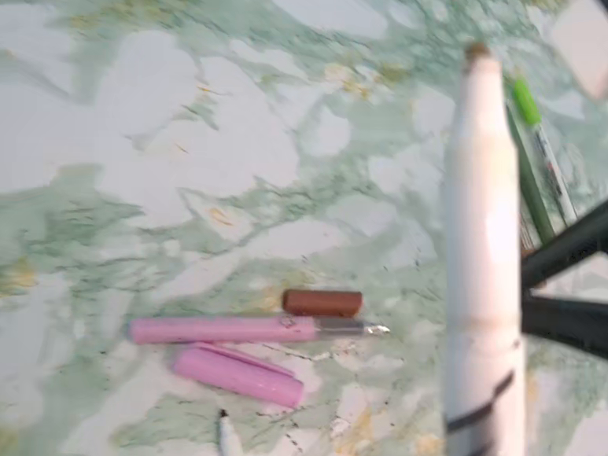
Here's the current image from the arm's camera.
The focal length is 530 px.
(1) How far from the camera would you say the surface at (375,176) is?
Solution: ~0.351 m
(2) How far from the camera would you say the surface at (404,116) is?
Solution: ~0.381 m
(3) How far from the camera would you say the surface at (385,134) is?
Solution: ~0.367 m
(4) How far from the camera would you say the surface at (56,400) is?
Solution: ~0.252 m
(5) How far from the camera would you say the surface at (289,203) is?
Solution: ~0.322 m
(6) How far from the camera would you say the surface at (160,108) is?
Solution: ~0.320 m
